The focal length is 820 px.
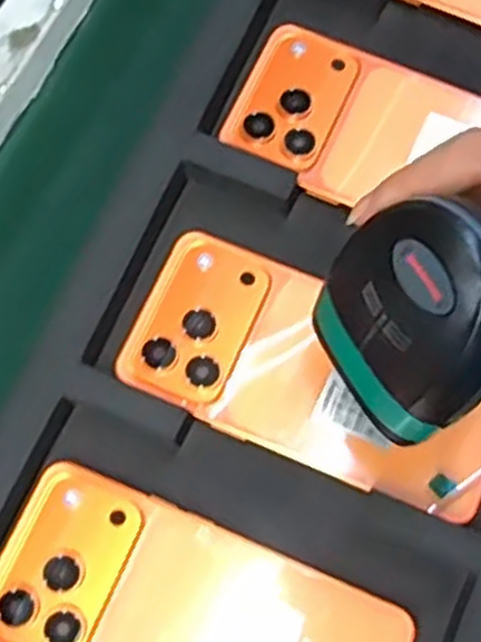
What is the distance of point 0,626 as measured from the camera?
1.055 ft

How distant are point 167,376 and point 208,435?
30mm

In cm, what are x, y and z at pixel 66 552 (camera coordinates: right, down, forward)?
(-6.9, 9.2, 32.8)

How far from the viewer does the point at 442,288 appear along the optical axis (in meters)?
0.24

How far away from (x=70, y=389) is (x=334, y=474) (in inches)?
4.48

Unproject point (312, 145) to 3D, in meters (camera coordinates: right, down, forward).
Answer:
(0.033, -0.081, 0.378)

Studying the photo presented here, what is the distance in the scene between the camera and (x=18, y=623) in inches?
12.64

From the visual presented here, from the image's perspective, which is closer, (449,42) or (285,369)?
(285,369)

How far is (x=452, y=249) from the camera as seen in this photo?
241 millimetres

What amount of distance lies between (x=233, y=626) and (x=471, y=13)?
1.000 ft

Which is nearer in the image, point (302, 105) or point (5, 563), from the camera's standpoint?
point (5, 563)

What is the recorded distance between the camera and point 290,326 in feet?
1.15

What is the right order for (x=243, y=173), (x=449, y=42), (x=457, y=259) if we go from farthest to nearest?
(x=449, y=42)
(x=243, y=173)
(x=457, y=259)

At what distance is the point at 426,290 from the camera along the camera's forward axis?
245mm

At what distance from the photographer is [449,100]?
0.38 metres

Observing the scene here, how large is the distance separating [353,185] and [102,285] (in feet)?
0.40

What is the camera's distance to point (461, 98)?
0.38 metres

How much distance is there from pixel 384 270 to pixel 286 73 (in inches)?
6.60

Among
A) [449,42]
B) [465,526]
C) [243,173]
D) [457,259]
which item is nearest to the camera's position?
[457,259]

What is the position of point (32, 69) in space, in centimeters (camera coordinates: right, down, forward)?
(-10.7, -13.0, 44.2)

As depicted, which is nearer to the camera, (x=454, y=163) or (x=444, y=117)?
(x=454, y=163)

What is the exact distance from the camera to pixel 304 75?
387 millimetres
